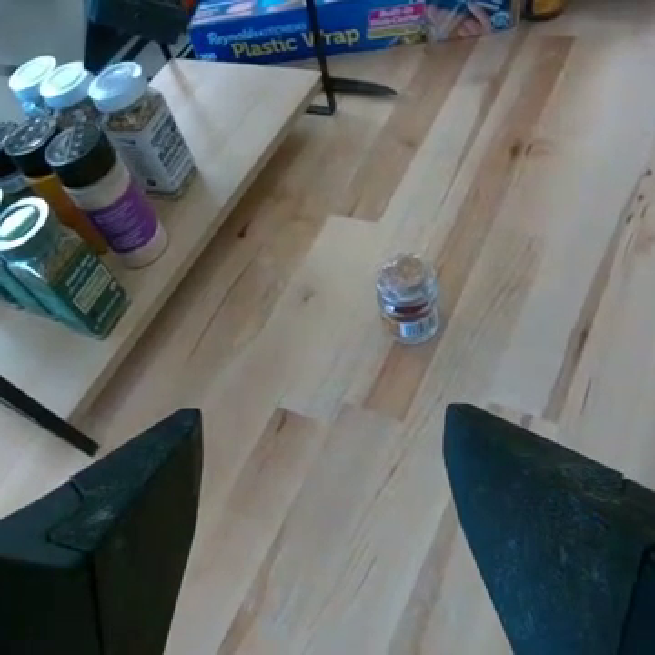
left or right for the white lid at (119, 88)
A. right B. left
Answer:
B
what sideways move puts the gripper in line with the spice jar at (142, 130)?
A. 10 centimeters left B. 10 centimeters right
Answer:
A
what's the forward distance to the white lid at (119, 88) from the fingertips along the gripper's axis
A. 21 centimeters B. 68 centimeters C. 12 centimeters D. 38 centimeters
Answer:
D
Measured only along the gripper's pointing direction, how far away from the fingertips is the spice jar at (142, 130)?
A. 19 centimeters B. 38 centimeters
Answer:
B
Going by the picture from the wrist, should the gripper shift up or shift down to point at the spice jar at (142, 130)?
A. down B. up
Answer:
B
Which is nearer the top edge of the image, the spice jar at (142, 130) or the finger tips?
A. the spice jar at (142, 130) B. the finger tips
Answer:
A
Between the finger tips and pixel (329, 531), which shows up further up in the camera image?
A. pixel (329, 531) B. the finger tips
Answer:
B
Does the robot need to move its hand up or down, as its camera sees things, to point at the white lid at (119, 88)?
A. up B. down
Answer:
A
